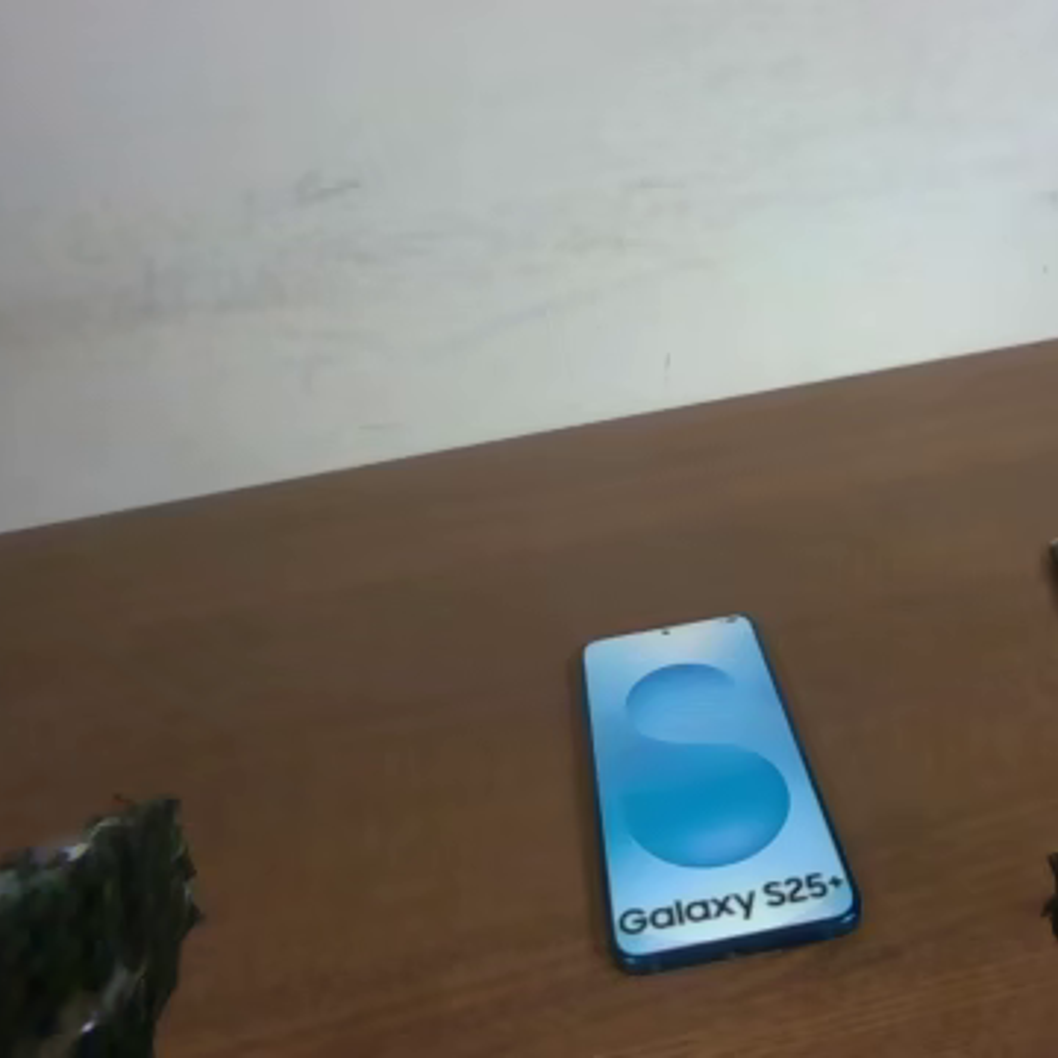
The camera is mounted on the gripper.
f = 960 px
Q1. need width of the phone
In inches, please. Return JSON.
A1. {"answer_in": 2.9}

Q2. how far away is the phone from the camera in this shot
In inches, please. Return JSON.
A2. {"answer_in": 11.9}

